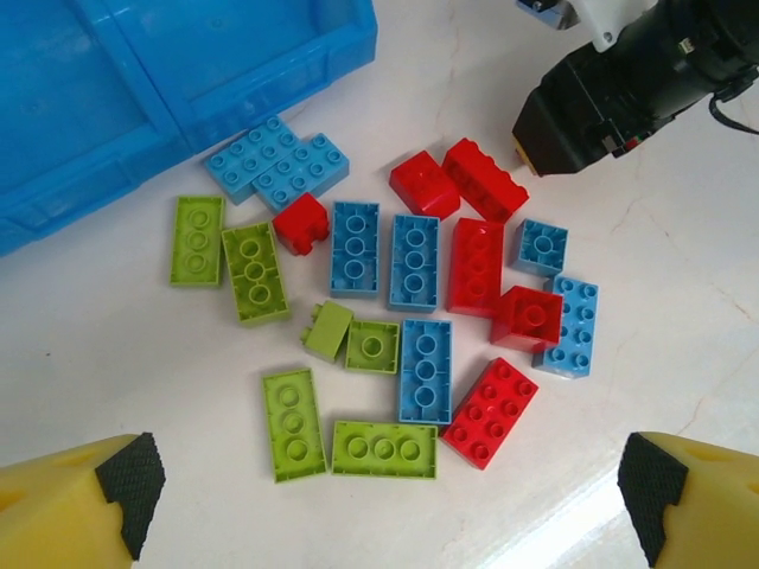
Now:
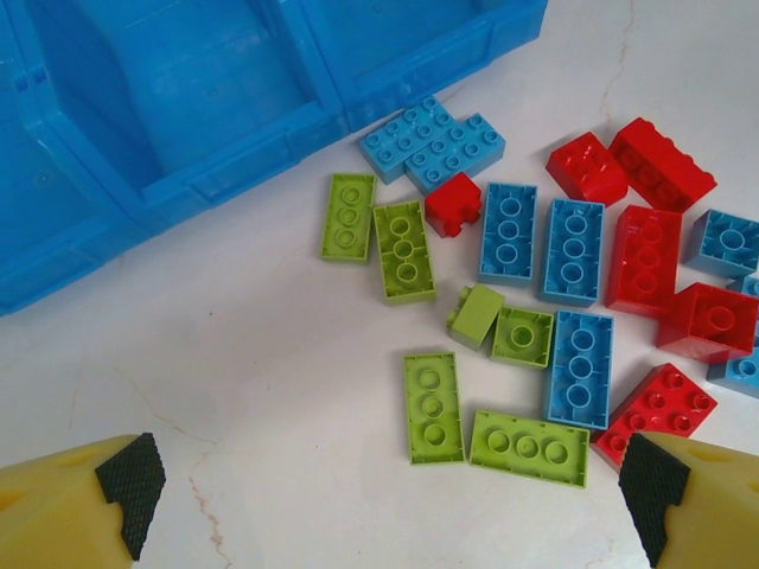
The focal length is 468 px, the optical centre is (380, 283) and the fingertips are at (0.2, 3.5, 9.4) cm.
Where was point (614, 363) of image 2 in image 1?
[455, 363]
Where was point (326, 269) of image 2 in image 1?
[177, 296]
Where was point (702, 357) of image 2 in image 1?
[527, 348]
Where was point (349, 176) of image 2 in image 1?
[195, 198]
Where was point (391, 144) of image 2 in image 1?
[237, 165]
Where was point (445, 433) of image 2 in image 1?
[307, 447]
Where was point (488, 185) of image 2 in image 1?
[333, 204]
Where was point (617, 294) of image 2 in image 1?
[454, 299]
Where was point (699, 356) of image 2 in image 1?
[524, 347]
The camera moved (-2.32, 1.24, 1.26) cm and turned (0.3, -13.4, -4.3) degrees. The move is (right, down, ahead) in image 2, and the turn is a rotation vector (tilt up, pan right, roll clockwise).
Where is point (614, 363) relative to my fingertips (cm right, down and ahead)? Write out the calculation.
Same point in image 1: (455, 363)
Lens distortion: small
With the camera's turn undone = (455, 363) rotated by (-0.3, 13.4, 4.3) degrees = (567, 381)
Disparity in x = 567 - 614 = -47 px
Pixels from centre = 567 - 380 = 187 px
Depth = (focal length * move right - pixels from centre * move ahead) / disparity = (468 * (-2.32) - 187 * 1.26) / (-47) = (-1085.76 - 235.62) / (-47) = -1321.38 / (-47) = 28.1 cm
Right of the camera ≈ 14.2 cm
Down from the camera ≈ 4.9 cm
Offset = (right, down, depth) - fingertips = (14.2, 4.9, 28.1) - (0.2, 3.5, 9.4) = (14.0, 1.4, 18.7) cm
Between the fingers? no
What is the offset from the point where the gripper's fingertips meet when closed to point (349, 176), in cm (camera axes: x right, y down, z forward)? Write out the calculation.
Same point in image 1: (195, 198)
Lens distortion: small
With the camera's turn undone = (195, 198) rotated by (-0.3, 13.4, 4.3) degrees = (319, 197)
Disparity in x = 319 - 349 = -30 px
Pixels from centre = 319 - 380 = -61 px
Depth = (focal length * move right - pixels from centre * move ahead) / disparity = (468 * (-2.32) - (-61) * 1.26) / (-30) = (-1085.76 - (-76.86)) / (-30) = -1008.9 / (-30) = 33.6 cm
Right of the camera = (x - centre x) * depth / focal length = (349 - 380) * 33.6 / 468 = -2.2 cm
Down from the camera = (y - centre y) * depth / focal length = (176 - 283) * 33.6 / 468 = -7.7 cm
Offset = (right, down, depth) - fingertips = (-2.2, -7.7, 33.6) - (0.2, 3.5, 9.4) = (-2.4, -11.2, 24.2) cm
Between the fingers? no
